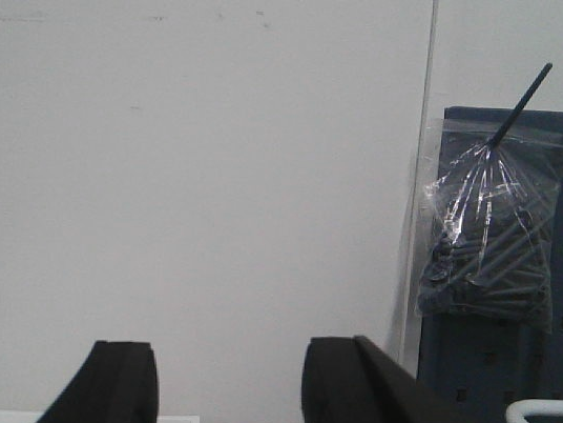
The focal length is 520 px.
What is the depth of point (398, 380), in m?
0.093
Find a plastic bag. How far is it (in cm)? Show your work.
Position in the image: (494, 195)
Opposite edges: (482, 315), (498, 144)
Apparent span = sqrt((498 - 482)^2 + (315 - 144)^2) = 172 px
Actual span: about 22.7 cm
Distance = focal length * actual span / apparent span = 520 * 22.7 / 172 = 68.6 cm
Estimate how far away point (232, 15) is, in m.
0.710
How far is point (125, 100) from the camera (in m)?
0.720
